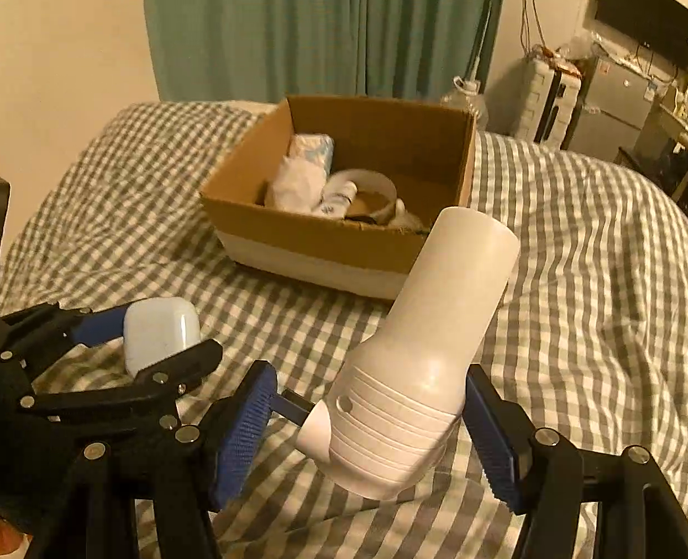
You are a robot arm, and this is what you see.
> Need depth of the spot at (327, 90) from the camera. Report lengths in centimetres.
approx. 176.4 centimetres
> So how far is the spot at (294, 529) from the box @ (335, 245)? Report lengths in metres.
approx. 0.188 metres
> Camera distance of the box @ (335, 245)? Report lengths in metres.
approx. 0.248 metres
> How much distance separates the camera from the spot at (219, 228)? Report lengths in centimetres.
approx. 28.5 centimetres
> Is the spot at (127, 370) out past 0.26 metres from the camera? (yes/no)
no
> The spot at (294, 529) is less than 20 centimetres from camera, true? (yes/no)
yes
